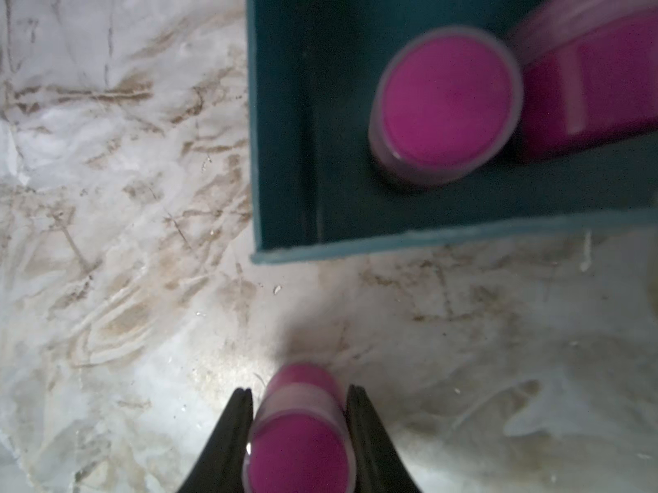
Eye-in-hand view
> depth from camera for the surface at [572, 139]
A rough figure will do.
0.08 m
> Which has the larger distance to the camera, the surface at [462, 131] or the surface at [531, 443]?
the surface at [531, 443]
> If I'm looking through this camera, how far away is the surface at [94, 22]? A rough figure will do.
0.12 m
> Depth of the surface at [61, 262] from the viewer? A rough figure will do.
0.12 m
